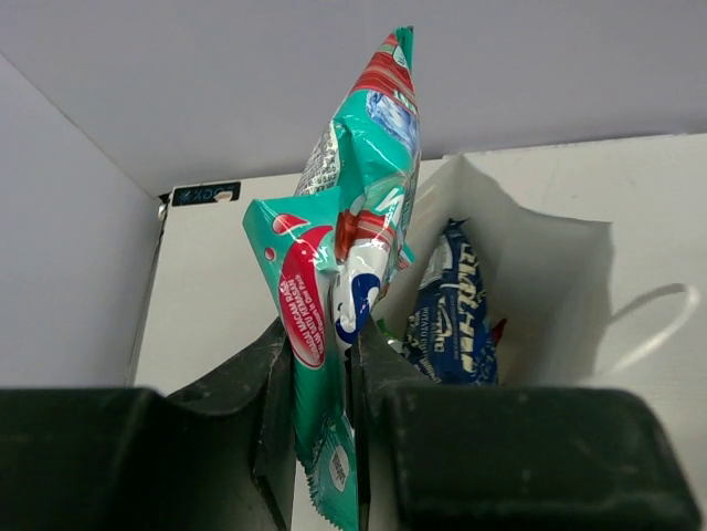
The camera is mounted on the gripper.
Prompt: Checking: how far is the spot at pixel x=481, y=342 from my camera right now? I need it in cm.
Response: 32.2 cm.

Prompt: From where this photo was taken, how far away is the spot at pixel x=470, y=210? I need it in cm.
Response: 32.7 cm.

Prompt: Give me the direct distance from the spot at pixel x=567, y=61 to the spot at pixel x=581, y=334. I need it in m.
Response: 0.303 m.

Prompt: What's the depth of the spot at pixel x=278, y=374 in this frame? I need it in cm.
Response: 10.1 cm.

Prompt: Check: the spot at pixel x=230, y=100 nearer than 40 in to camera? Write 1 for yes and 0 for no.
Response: 1

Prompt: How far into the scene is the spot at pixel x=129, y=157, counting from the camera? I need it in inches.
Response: 24.0 in.

